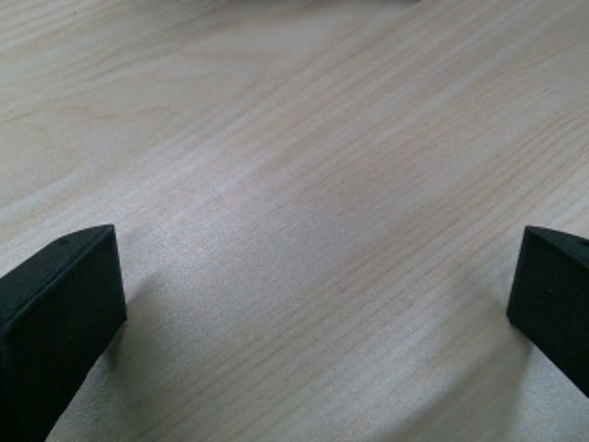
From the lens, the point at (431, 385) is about 10.7 cm away.
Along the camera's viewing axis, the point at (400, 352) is 11.0 cm out.
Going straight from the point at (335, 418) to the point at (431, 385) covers 2.7 cm.
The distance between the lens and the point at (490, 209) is 13.1 cm.
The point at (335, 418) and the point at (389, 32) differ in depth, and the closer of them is the point at (335, 418).
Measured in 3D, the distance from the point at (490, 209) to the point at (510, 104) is 4.9 cm.
